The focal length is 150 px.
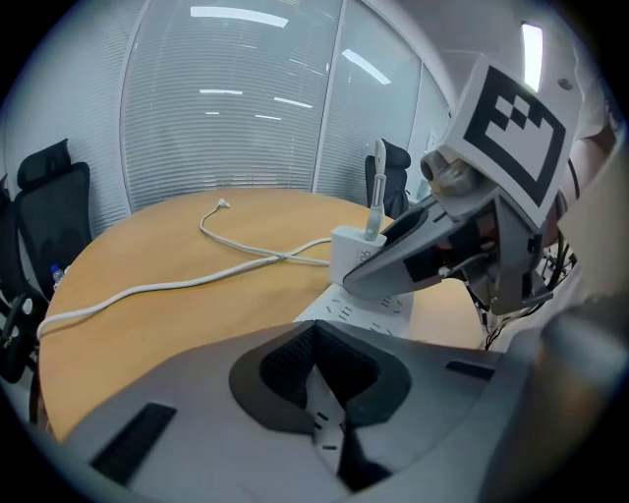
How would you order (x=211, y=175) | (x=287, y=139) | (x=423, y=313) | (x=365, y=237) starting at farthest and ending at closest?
(x=287, y=139), (x=211, y=175), (x=423, y=313), (x=365, y=237)

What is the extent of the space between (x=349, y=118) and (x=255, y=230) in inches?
40.04

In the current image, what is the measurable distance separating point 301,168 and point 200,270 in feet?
2.77

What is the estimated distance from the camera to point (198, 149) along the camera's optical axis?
0.51 meters

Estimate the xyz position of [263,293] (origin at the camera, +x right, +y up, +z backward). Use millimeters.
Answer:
(-58, -52, -165)

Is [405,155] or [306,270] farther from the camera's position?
[405,155]

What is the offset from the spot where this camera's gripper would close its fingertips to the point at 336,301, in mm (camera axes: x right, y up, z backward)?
(16, 0, -36)

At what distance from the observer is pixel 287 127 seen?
662mm

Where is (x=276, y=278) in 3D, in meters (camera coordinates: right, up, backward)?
(-0.048, -0.039, -0.189)

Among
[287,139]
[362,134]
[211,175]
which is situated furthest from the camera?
[362,134]

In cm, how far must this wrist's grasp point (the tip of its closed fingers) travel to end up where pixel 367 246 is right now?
7.1

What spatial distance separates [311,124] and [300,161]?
0.764 ft

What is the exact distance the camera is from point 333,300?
0.482ft

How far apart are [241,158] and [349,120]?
0.74 m

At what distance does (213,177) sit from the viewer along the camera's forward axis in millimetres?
618

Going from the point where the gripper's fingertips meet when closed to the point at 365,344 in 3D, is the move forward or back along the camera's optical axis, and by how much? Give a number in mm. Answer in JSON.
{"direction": "back", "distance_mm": 43}

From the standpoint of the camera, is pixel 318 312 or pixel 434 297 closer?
pixel 318 312

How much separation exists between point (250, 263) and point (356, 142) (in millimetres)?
1131

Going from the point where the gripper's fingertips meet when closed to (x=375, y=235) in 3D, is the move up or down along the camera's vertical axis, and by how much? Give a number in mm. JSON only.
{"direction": "up", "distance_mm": 65}

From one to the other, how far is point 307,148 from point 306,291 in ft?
2.92

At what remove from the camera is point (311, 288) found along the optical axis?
182 millimetres

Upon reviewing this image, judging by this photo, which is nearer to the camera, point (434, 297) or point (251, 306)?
point (251, 306)

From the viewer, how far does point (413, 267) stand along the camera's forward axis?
87 millimetres

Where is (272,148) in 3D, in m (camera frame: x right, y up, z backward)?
(-0.219, 0.538, -0.693)

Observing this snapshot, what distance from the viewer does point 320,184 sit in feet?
3.14

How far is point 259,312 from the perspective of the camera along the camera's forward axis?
141 millimetres

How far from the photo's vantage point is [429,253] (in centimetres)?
7.8
